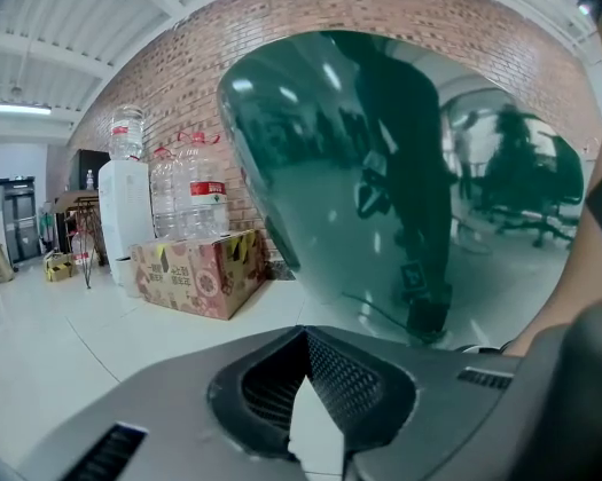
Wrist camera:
<question>What's the depth to point (167, 141)?
[a] 459 millimeters [b] 215 millimeters [c] 979 millimeters [d] 101 millimeters</question>
<answer>[c] 979 millimeters</answer>
<question>Is point (221, 262) in front of point (245, 213), as seen from the camera?
[a] No [b] Yes</question>
<answer>[b] Yes</answer>
<question>Point (188, 281) or point (158, 219), farther from camera?
[a] point (158, 219) [b] point (188, 281)</question>
<answer>[a] point (158, 219)</answer>
<question>From where this photo was taken, how far away is point (196, 233)?
[a] 431 millimeters [b] 733 millimeters [c] 1248 millimeters [d] 253 millimeters</question>
<answer>[b] 733 millimeters</answer>
<question>Depth estimate for point (198, 163), please.
[a] 689 millimeters [b] 1490 millimeters</question>
<answer>[a] 689 millimeters</answer>
<question>How far would I have to move to get from point (245, 213) to point (167, 141) in a straight line?
[a] 868 millimeters [b] 425 millimeters</question>
<answer>[a] 868 millimeters</answer>
